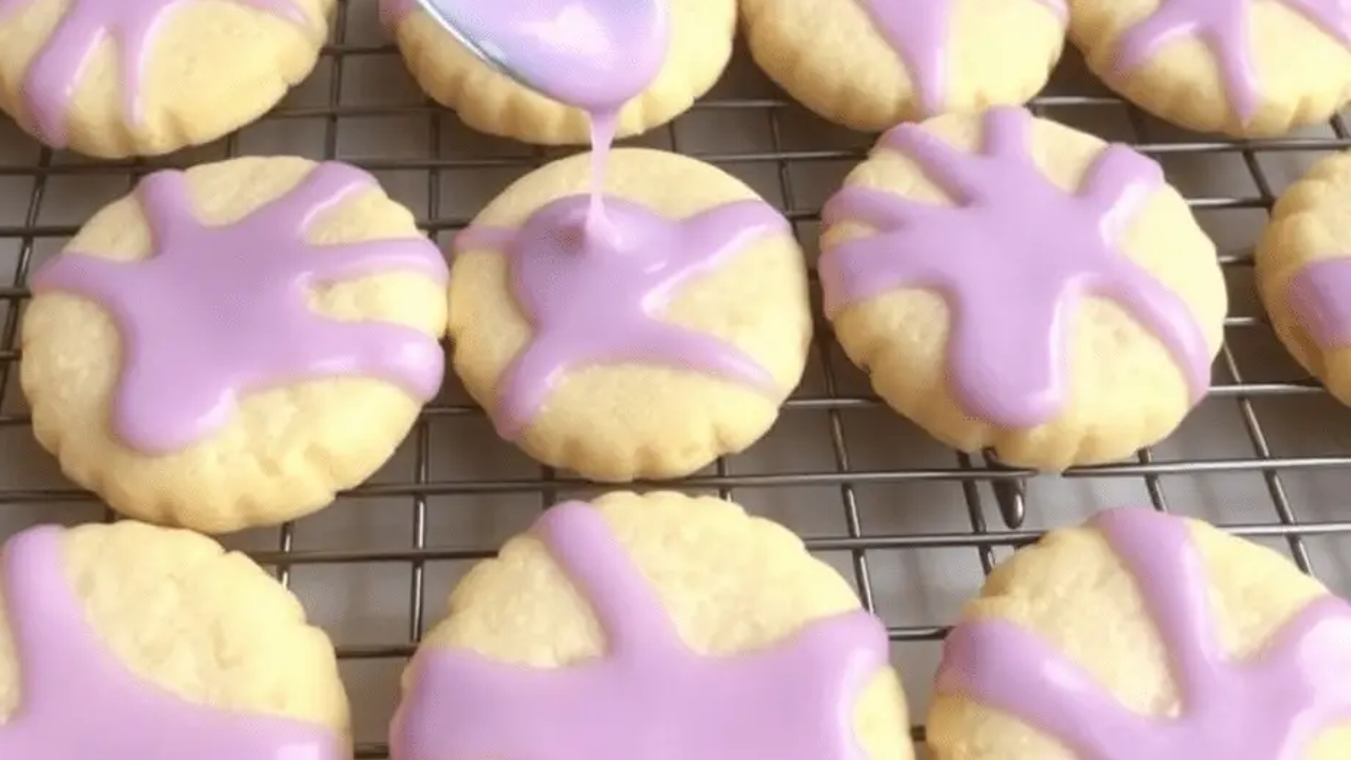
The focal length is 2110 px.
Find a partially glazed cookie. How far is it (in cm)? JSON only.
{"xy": [234, 342], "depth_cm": 27.0}
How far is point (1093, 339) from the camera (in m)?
0.27
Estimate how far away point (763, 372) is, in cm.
27.3
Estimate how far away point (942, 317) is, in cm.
27.6
